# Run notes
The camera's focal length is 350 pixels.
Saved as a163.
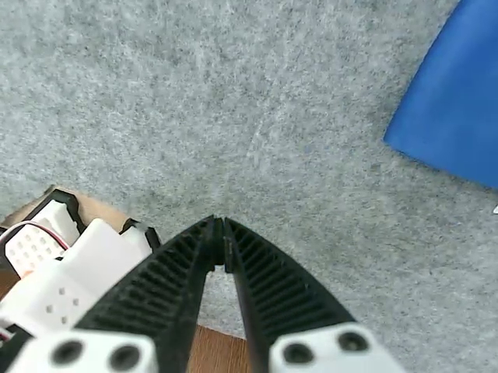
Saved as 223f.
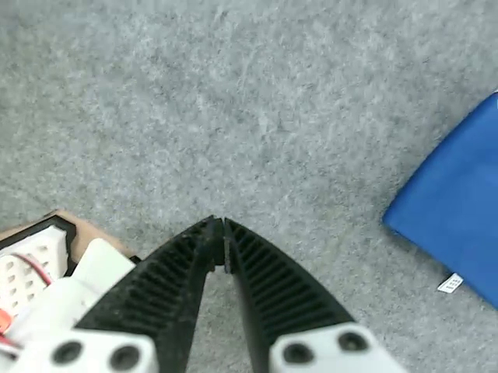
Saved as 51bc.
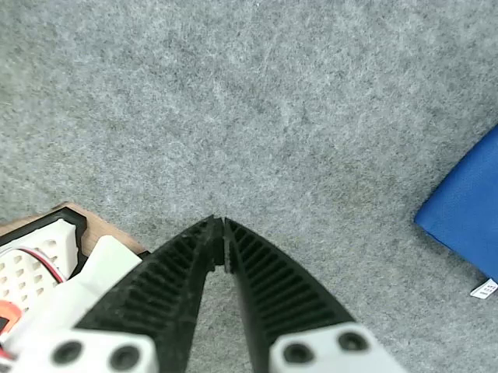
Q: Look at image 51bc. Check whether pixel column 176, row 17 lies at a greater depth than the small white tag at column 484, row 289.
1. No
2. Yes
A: 1
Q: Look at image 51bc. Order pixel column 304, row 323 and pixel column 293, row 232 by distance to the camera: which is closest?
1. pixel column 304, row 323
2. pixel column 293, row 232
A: 1
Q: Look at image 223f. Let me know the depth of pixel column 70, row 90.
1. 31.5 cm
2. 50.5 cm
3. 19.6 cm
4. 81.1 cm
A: 3
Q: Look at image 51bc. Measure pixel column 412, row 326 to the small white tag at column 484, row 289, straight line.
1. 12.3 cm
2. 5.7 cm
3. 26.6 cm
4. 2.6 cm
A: 2
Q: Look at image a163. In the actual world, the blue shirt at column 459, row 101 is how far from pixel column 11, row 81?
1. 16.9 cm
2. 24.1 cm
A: 2
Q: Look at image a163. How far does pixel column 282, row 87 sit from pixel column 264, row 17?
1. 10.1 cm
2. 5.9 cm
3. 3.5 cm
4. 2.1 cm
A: 3
